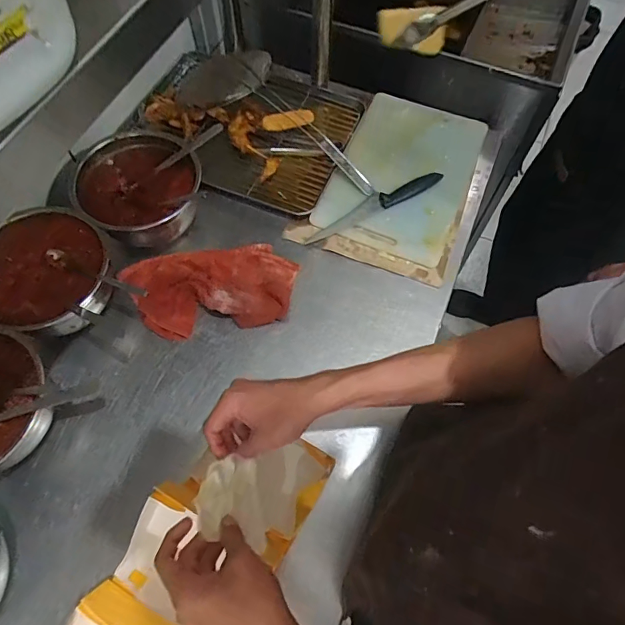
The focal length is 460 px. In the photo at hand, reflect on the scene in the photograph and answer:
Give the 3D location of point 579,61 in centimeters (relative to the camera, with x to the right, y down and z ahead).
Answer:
(116.4, -109.4, 200.0)

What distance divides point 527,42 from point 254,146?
0.760m

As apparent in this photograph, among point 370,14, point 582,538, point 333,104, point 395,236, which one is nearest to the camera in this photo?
point 582,538

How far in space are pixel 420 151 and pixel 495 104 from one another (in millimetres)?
310

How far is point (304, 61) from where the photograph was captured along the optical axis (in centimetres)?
118.4

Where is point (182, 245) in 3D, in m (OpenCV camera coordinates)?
(-0.220, -0.114, 0.779)

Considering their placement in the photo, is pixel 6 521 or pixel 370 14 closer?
pixel 6 521

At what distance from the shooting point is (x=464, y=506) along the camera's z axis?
30.5 cm

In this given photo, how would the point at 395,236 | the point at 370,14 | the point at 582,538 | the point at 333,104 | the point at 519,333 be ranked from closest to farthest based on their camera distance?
1. the point at 582,538
2. the point at 519,333
3. the point at 395,236
4. the point at 333,104
5. the point at 370,14

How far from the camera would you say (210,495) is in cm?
45.1

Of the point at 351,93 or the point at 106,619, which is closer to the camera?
the point at 106,619

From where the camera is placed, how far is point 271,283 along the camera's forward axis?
2.358 ft

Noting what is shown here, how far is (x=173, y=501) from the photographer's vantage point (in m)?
0.490

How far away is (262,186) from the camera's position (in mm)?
810

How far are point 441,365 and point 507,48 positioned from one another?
1.006 meters

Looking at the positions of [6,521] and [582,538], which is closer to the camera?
[582,538]

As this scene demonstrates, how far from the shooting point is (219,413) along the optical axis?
1.499 ft

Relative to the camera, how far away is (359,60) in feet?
3.267

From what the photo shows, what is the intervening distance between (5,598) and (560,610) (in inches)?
25.06

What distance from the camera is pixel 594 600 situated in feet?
0.660

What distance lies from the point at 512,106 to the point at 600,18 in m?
1.351

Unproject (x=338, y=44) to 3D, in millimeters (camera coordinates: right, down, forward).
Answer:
(56, -575, 983)

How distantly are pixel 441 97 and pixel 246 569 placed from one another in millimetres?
1024
